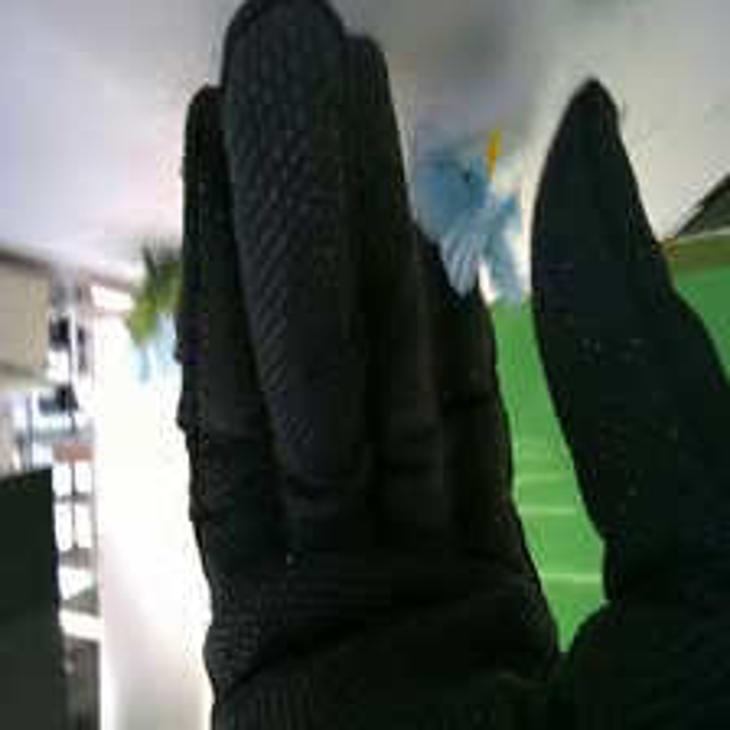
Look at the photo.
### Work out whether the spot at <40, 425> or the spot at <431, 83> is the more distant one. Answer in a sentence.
Of the pair the spot at <40, 425> and the spot at <431, 83>, the one farther out is the spot at <40, 425>.

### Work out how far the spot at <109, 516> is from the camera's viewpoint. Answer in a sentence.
The depth of the spot at <109, 516> is 3.07 m.

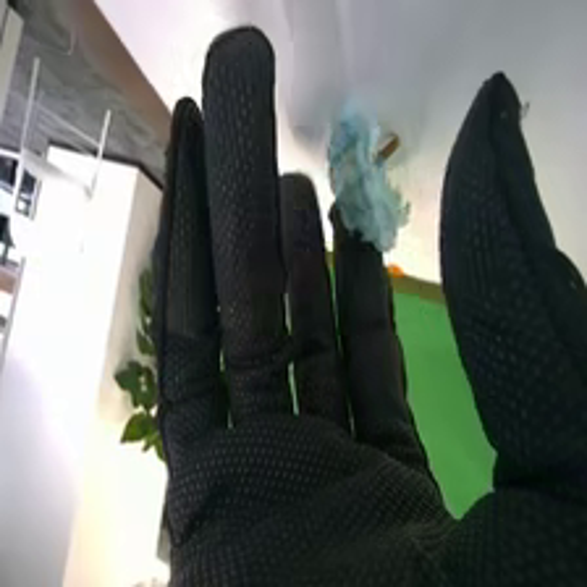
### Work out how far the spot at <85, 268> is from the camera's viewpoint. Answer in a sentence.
The depth of the spot at <85, 268> is 2.69 m.

